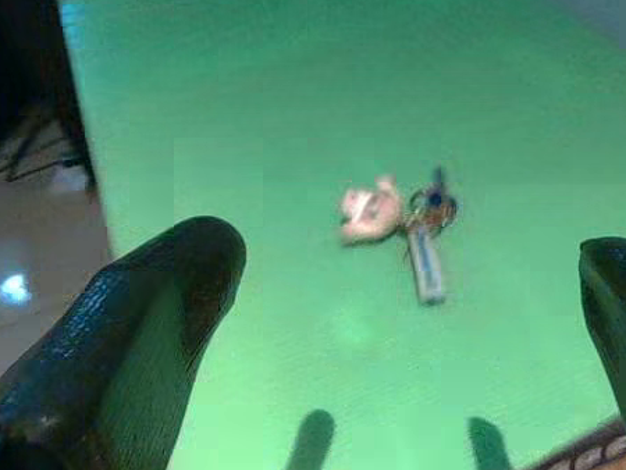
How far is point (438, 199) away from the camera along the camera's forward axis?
357mm

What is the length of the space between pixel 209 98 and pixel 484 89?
0.225m

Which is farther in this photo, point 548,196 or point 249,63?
point 249,63

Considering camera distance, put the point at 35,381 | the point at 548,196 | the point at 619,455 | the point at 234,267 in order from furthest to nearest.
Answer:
the point at 548,196
the point at 619,455
the point at 234,267
the point at 35,381

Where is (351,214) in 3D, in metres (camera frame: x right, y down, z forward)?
(0.024, -0.012, 0.343)

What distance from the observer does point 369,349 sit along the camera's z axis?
0.294m

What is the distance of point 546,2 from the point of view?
54.6 cm

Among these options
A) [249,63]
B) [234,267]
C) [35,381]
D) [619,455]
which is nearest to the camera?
[35,381]

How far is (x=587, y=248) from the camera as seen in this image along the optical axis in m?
0.095

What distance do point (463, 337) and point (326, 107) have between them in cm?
22.5

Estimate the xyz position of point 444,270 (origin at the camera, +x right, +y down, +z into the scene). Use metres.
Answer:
(0.076, 0.021, 0.324)

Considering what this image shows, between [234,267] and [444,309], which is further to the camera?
[444,309]

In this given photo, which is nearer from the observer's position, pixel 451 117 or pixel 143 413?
pixel 143 413

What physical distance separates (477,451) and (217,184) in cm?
23.5

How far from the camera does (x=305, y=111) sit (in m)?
0.442

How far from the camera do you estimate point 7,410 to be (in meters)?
0.061

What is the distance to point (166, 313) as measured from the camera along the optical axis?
0.079 m

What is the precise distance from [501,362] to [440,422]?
0.046 m

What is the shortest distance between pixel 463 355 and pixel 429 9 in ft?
1.298

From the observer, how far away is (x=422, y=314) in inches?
12.04

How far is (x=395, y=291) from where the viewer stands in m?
0.317

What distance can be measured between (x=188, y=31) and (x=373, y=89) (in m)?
0.206

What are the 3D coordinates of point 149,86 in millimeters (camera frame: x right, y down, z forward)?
(-136, -124, 480)
